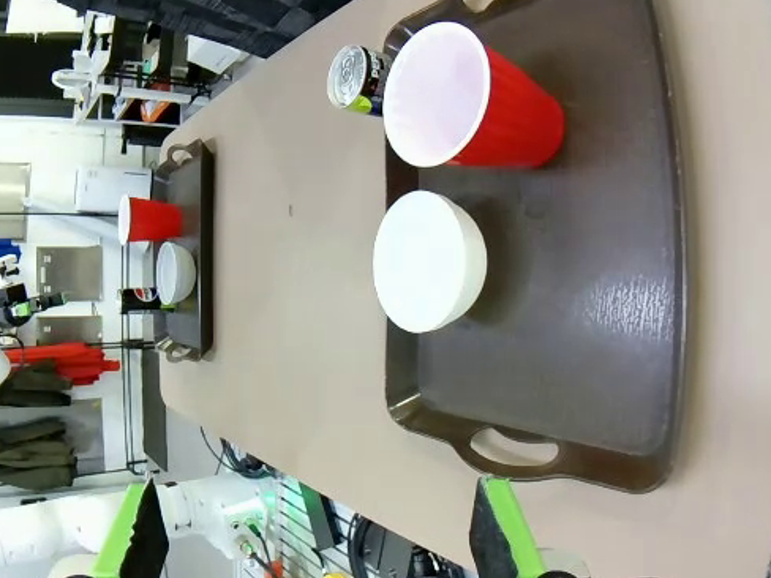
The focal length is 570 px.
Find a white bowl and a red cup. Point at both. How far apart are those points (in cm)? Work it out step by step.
White bowl: pixel (430, 256), depth ≈ 43.2 cm
Red cup: pixel (462, 106), depth ≈ 33.3 cm
Difference in the image plane ≈ 8.3 cm
Depth difference = 43.2 − 33.3 = 9.9 cm
Distance = √(difference in the image plane² + depth difference²) = √(8.3² + 9.9²) = 12.9 cm
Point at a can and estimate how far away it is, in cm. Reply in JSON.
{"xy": [356, 82], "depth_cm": 47.5}
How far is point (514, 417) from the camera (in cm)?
43.4
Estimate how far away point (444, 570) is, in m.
0.69
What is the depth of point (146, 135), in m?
3.89
